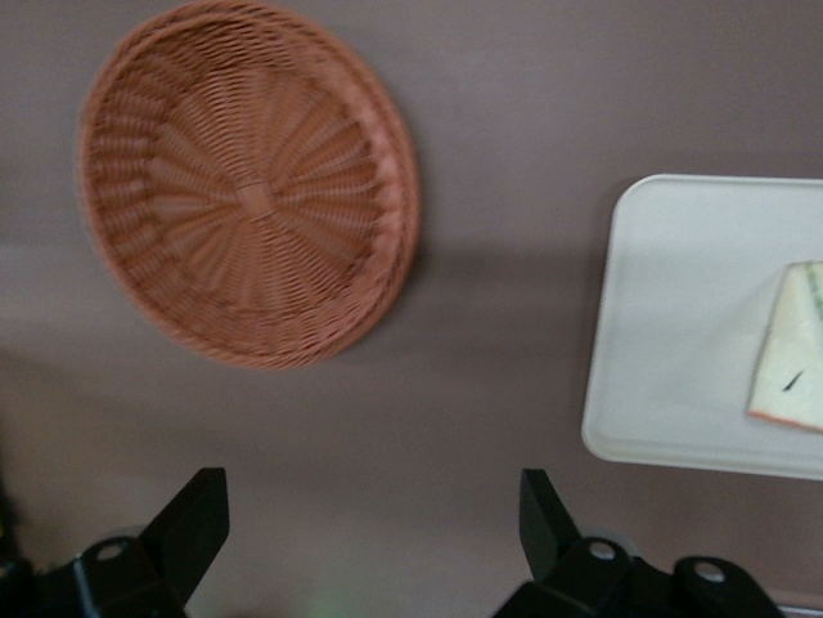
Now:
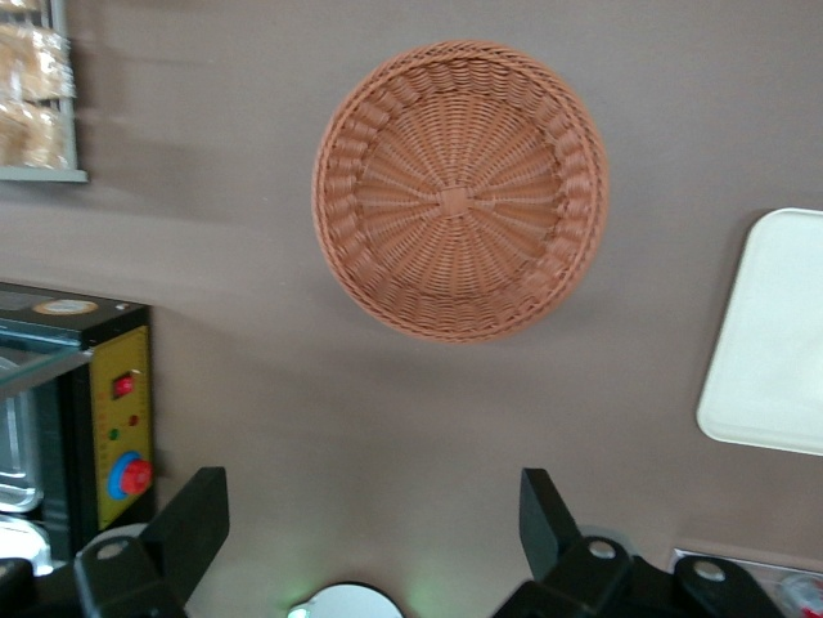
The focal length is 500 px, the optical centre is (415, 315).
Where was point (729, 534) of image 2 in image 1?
hidden
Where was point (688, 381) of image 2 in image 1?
[568, 392]
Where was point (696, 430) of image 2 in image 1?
[584, 450]
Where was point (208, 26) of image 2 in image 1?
out of view
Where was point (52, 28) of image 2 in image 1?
out of view
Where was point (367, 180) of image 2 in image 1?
[157, 183]
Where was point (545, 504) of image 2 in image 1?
on the gripper
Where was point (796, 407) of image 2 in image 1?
[700, 415]
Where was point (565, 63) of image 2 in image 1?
[363, 18]
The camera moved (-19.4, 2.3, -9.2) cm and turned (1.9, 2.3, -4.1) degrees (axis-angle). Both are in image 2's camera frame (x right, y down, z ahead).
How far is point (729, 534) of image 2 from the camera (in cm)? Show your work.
In image 1: hidden, so can't triangulate
Estimated depth ≈ 61.6 cm
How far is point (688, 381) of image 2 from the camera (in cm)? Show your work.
In image 1: (568, 392)
Lens distortion: small
Without the rotation = (568, 392) rotated by (-1.9, -2.3, 4.1) degrees = (541, 418)
Parallax in x = 541 - 688 = -147 px
Pixels from centre = 541 - 415 = 126 px
Depth = (focal length * move right - pixels from centre * move ahead) / parallax = (500 * (-19.4) - 126 * (-9.2)) / (-147) = (-9700 - (-1159.2)) / (-147) = -8540.8 / (-147) = 58.1 cm
